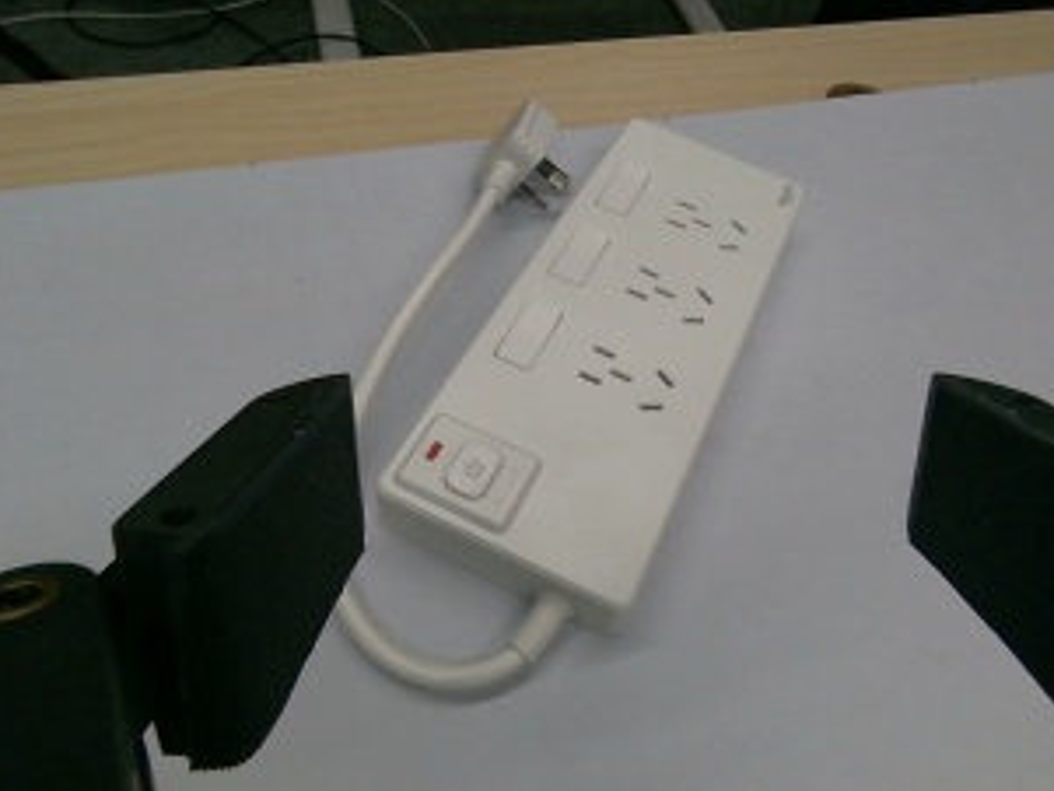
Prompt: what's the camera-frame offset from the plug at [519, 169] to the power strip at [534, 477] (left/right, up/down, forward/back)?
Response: 1.1 cm to the right; 12.2 cm down; 7.8 cm back

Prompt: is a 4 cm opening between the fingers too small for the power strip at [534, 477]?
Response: yep

